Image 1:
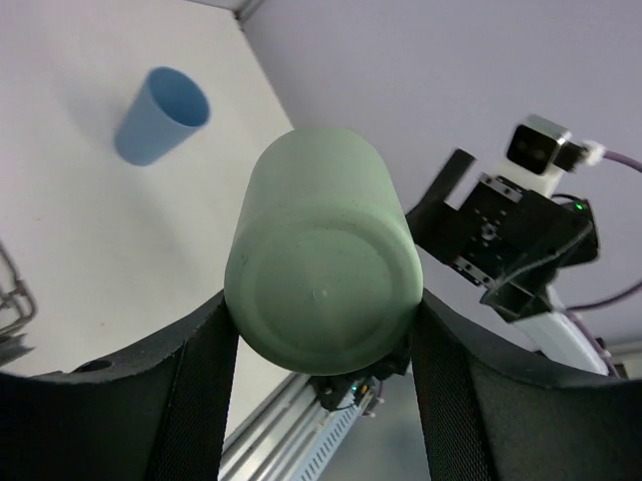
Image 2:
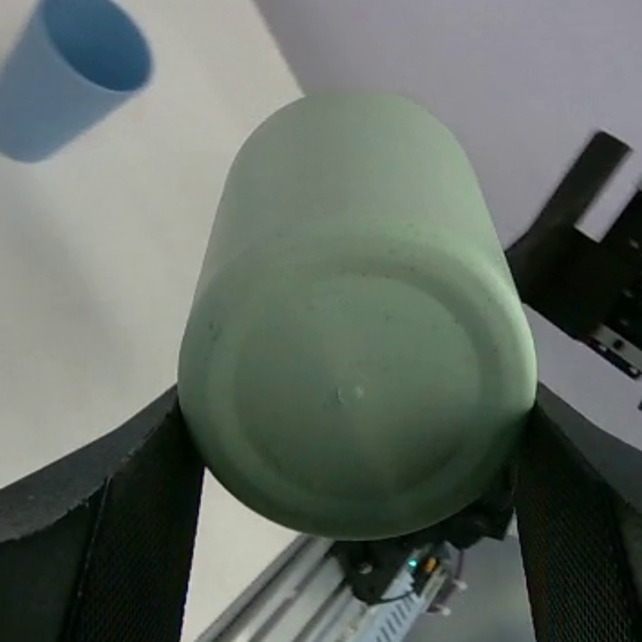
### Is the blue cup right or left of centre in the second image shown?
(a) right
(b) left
b

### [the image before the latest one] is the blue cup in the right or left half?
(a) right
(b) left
b

